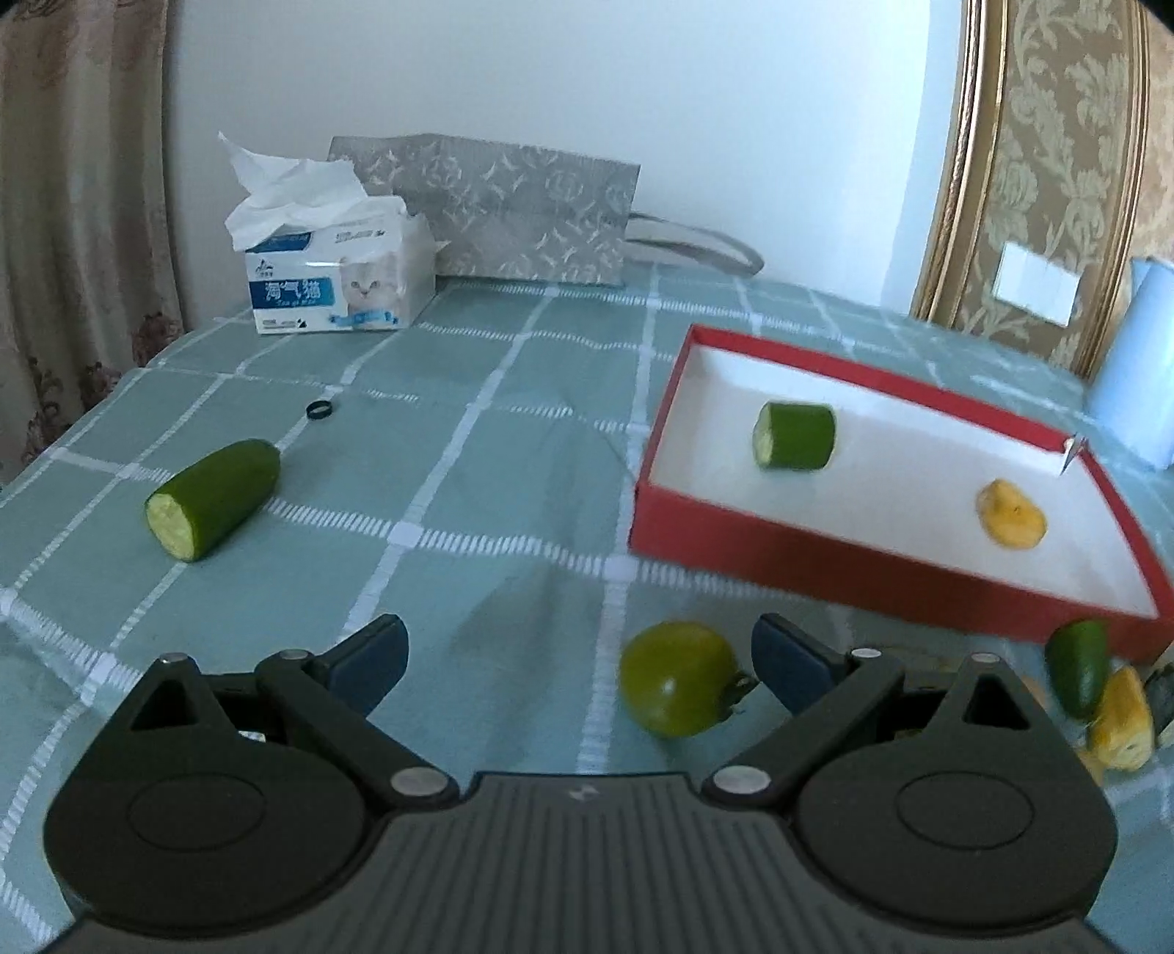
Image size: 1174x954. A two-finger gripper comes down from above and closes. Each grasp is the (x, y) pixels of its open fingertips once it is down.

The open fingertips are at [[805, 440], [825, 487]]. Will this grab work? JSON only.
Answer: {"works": true}

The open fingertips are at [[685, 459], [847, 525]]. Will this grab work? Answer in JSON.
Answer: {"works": false, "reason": "misses"}

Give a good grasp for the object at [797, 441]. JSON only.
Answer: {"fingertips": [[718, 423], [860, 484]]}

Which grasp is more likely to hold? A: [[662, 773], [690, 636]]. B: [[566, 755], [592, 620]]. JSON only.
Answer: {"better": "A", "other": "slips"}

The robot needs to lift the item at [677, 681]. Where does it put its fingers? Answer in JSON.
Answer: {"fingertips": [[580, 660], [768, 740]]}

